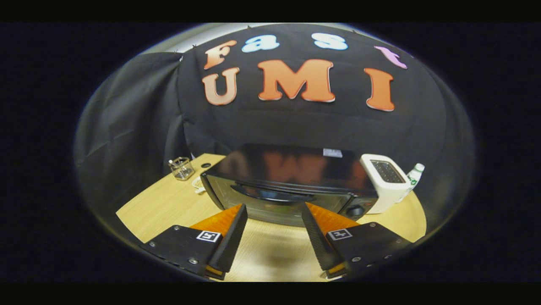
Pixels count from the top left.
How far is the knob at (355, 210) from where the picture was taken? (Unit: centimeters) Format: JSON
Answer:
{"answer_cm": 20.9}
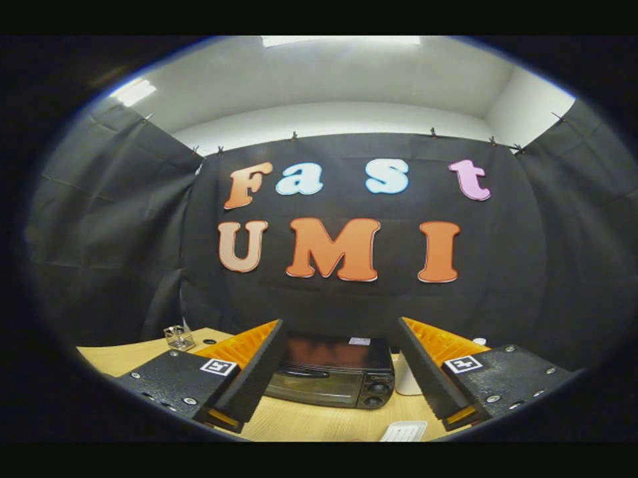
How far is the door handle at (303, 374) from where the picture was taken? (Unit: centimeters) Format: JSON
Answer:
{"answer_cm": 39.2}
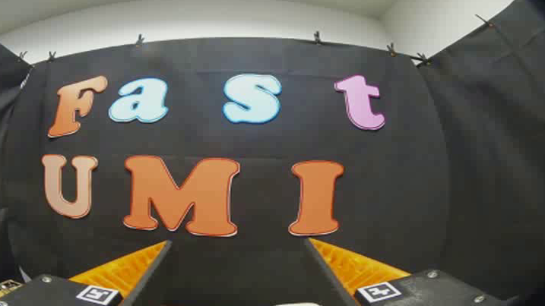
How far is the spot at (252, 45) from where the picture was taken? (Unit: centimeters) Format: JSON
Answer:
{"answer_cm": 82.3}
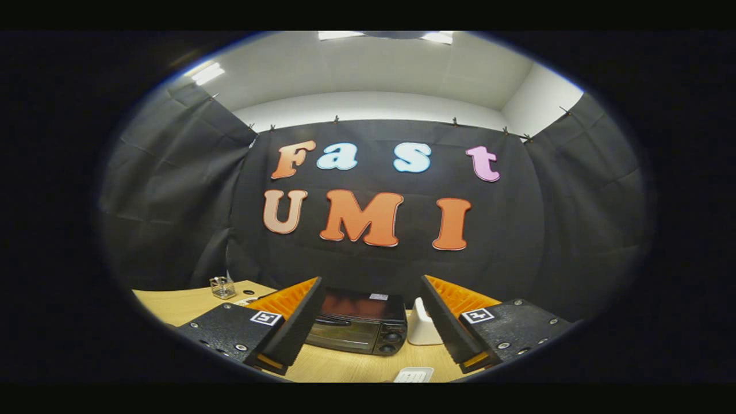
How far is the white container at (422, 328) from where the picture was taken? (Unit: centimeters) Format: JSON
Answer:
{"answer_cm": 41.5}
